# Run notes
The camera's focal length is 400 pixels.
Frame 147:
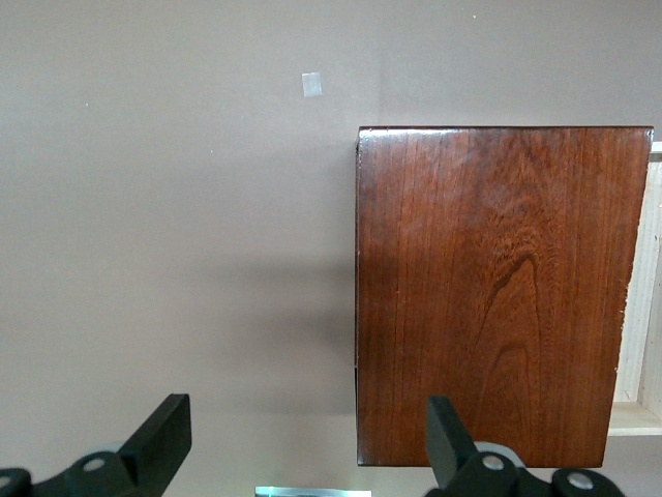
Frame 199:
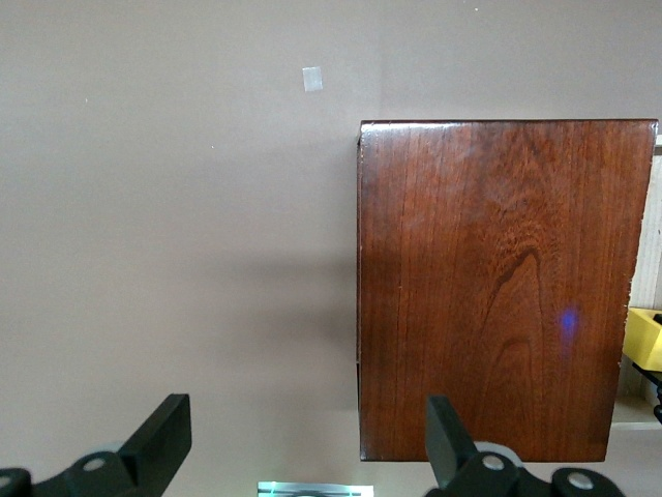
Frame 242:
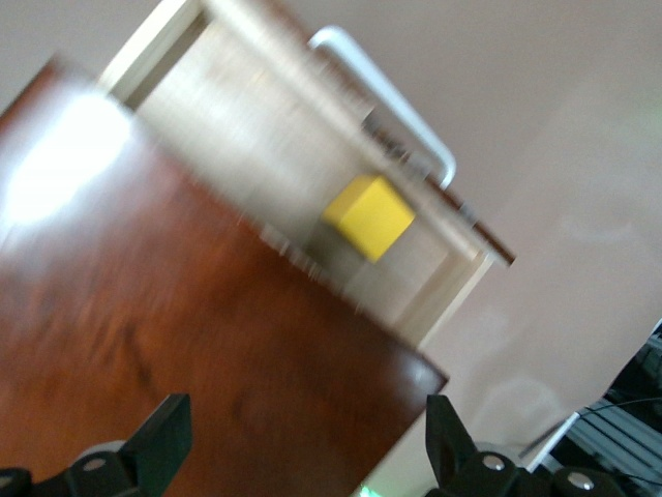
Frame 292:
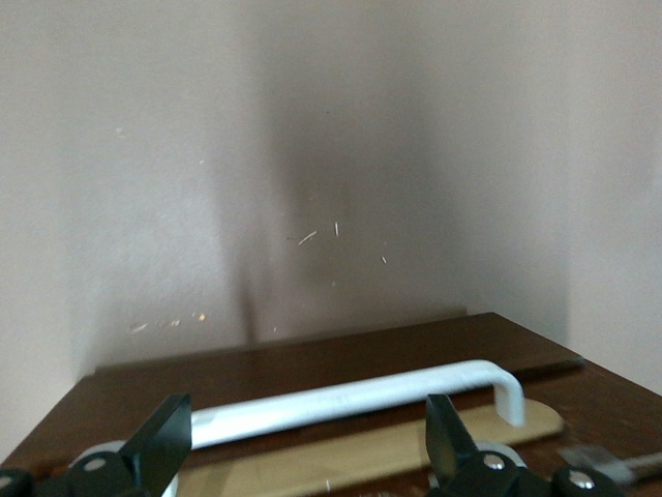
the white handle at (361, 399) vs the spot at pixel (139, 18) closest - the white handle at (361, 399)
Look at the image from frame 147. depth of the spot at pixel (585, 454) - 41 cm
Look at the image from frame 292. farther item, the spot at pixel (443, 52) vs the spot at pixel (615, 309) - the spot at pixel (615, 309)
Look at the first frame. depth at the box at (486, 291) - 38 cm
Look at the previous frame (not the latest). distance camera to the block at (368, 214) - 33 cm
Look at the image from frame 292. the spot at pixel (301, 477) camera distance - 16 cm
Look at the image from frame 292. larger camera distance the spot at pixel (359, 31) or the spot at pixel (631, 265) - the spot at pixel (631, 265)
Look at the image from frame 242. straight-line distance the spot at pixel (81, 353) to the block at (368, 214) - 22 cm
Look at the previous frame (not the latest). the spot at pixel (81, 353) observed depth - 24 cm
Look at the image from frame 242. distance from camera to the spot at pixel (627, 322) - 69 cm
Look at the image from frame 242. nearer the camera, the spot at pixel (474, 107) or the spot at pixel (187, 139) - the spot at pixel (187, 139)
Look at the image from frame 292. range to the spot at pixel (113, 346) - 29 cm
